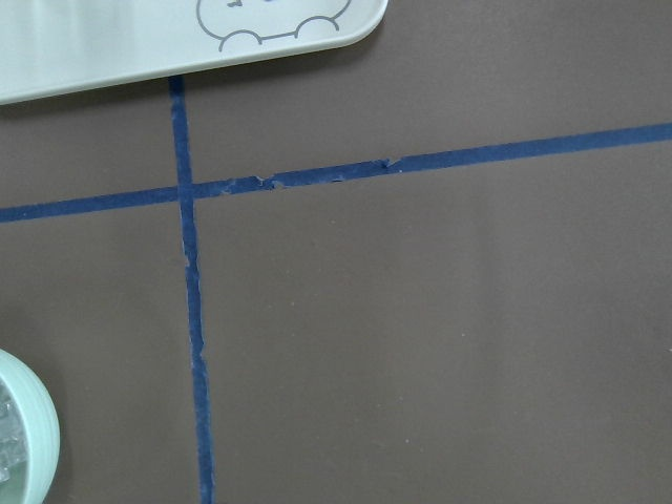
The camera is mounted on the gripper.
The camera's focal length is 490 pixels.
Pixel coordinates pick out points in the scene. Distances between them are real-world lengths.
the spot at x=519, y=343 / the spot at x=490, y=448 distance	2.5 in
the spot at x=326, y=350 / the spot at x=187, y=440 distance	4.2 in
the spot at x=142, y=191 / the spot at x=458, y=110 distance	8.2 in
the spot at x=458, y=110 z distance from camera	11.7 in
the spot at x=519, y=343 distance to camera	11.2 in
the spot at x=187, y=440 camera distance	12.0 in
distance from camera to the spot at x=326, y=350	11.7 in
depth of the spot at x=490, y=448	11.1 in
